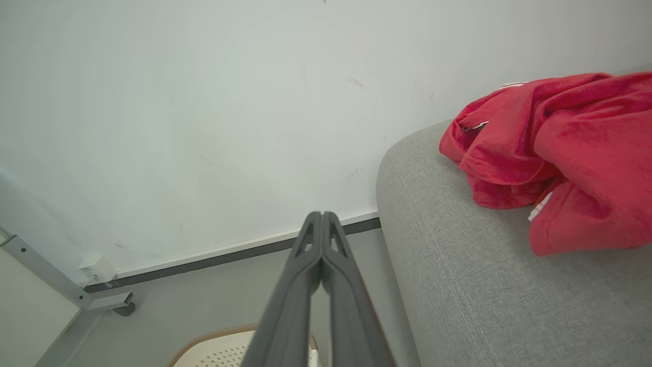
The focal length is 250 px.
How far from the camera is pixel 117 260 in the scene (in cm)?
88.8

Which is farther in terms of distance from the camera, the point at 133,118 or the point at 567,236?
the point at 133,118

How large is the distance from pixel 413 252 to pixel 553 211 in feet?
0.498

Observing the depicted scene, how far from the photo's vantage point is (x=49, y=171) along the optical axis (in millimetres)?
685

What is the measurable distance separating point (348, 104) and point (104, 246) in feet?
3.118

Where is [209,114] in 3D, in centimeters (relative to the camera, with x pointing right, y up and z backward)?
(-27.5, 21.5, -59.5)

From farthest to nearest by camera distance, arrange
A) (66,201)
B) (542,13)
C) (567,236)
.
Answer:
(66,201), (542,13), (567,236)

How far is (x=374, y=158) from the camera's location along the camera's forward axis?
65.1 cm

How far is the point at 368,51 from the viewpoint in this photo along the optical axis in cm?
51.5

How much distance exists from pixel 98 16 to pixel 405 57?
0.646m

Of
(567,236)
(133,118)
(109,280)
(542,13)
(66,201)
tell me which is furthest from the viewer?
(109,280)

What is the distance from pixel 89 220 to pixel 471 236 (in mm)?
1060

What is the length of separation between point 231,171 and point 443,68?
0.575 metres

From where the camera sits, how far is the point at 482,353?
0.183m

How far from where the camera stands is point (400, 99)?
567 millimetres

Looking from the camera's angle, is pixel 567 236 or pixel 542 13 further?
pixel 542 13

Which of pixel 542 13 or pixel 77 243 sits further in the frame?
pixel 77 243

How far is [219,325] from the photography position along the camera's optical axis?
2.227 feet

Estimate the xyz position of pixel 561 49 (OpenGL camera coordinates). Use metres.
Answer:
(0.509, 0.331, -0.491)

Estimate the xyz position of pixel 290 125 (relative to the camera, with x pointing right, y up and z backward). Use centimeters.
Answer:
(-8.2, 19.2, -60.7)

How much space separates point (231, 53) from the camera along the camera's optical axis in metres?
0.521

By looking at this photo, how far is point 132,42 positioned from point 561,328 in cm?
79.6

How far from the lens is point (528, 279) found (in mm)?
188
